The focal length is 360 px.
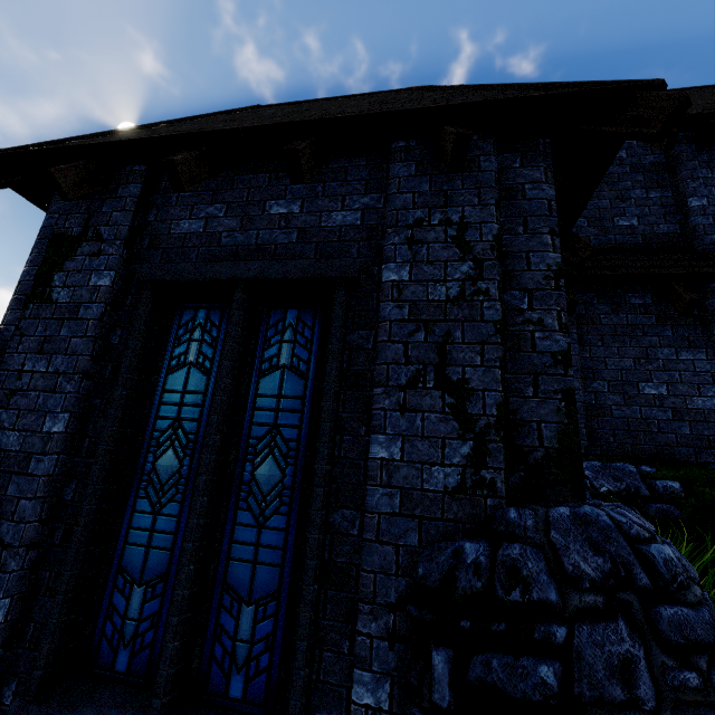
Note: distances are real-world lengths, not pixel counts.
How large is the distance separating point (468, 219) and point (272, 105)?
5515mm

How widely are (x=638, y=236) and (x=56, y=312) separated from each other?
844 centimetres

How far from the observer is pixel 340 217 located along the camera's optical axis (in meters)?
3.67

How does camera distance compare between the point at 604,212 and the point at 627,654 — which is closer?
the point at 627,654

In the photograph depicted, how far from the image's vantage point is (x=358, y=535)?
8.96 feet

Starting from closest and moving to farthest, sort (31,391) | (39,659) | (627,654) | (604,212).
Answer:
(627,654) → (39,659) → (31,391) → (604,212)

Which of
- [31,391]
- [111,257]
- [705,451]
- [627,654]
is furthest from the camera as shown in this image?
[705,451]

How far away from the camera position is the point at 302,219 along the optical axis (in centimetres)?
375

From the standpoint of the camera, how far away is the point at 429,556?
7.77ft

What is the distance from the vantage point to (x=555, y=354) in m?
2.86

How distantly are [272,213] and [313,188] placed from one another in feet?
1.72

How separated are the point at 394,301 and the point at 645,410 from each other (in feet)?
15.5

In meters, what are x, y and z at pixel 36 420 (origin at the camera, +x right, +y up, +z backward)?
(-2.98, -0.59, -3.32)

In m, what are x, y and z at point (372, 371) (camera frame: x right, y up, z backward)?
(0.13, -0.12, -3.11)

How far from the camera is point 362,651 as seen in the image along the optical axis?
2324mm

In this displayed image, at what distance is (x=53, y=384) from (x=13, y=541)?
52.9 inches

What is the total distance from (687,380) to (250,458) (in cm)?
627

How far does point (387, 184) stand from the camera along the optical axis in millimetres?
3688

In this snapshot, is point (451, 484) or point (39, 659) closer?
point (451, 484)

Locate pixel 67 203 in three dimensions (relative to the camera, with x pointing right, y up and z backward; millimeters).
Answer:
(-3374, 1788, -4160)

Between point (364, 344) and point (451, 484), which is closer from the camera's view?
point (451, 484)

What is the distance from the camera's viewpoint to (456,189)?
327cm

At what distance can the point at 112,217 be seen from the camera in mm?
3961
